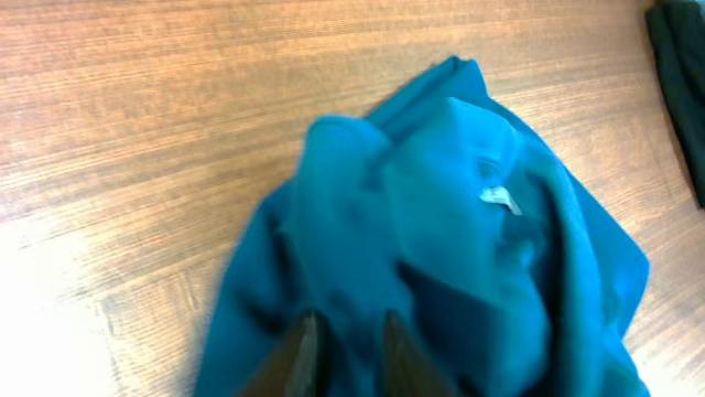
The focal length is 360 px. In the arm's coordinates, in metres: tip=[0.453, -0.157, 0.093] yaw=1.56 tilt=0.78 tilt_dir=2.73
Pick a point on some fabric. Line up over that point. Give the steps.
Fabric: pixel (376, 238)
Spot straight below the gripper: (283, 308)
Error right in the image ≈ 0.044 m
Error up in the image ≈ 0.036 m
Image right, in the arm's axes = (cos(yaw), sin(yaw)) = (cos(1.56), sin(1.56)) = (0.011, 1.000)
Image up, in the arm's axes = (-sin(yaw), cos(yaw)) = (-1.000, 0.011)
Move = error right · image right + error up · image up = 0.044 · (0.011, 1.000) + 0.036 · (-1.000, 0.011) = (-0.036, 0.044) m
Goal = tip + move = (0.453, -0.157) + (-0.036, 0.044) = (0.417, -0.113) m
Length of the move = √((-0.036)² + 0.044²) = 0.057 m
Lined up already (within 0.02 m)? 0.057 ≥ 0.02, so no
